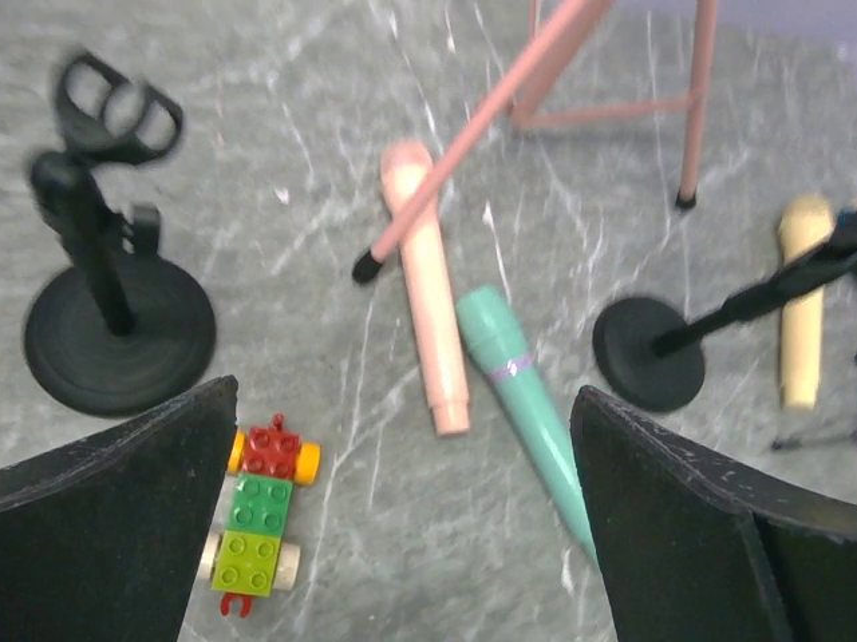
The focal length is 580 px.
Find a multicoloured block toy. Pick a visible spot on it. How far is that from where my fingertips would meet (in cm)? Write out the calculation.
Where the fingertips would meet: pixel (401, 392), depth ≈ 14.9 cm
Multicoloured block toy: pixel (251, 562), depth ≈ 32.3 cm
Ahead = object depth − fingertip depth = 32.3 − 14.9 = 17.4 cm
Right of the fingertips ≈ -9.2 cm
Down from the fingertips ≈ 11.6 cm
Total distance = √(ahead² + right² + down²) = √(17.4² + (-9.2)² + 11.6²) = 22.8 cm
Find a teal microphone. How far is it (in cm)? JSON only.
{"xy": [492, 333], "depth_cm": 43.2}
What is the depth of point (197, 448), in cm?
12.4
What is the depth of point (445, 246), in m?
0.491
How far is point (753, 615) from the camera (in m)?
0.067
